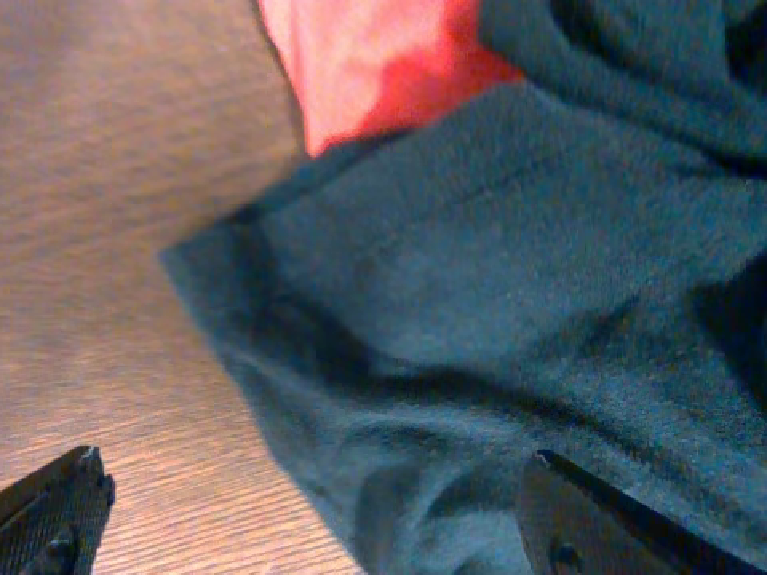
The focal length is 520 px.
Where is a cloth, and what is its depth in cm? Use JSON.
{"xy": [385, 58], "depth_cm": 14.6}
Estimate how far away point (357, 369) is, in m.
0.15
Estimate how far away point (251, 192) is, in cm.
15.6
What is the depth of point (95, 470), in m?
0.09
